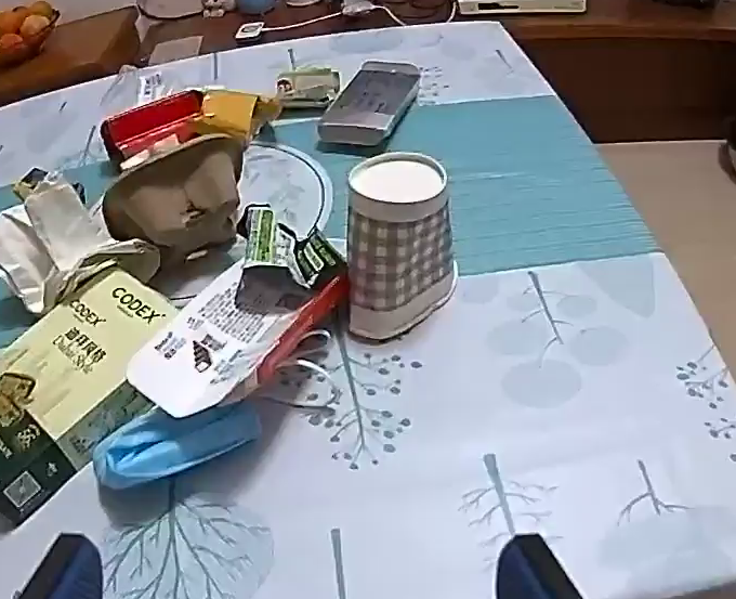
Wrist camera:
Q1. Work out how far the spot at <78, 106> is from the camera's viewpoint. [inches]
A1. Estimated at 26.6 in.

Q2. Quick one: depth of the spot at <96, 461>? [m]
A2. Maybe 0.315 m.

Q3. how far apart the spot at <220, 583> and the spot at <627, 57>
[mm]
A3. Straight line: 1619 mm.

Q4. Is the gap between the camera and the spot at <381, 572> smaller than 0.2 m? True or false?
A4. False.

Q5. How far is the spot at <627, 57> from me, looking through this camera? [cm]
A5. Around 151.6 cm.

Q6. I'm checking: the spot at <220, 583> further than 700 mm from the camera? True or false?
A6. False.

